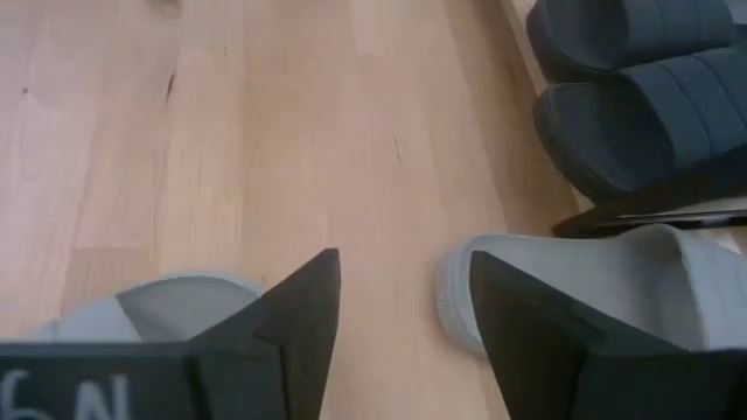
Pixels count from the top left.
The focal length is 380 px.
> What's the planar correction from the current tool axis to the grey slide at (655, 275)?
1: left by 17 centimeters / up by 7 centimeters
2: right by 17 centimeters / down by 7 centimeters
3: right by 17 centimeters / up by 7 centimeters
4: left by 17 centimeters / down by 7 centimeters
2
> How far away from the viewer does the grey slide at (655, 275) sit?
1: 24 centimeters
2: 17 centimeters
1
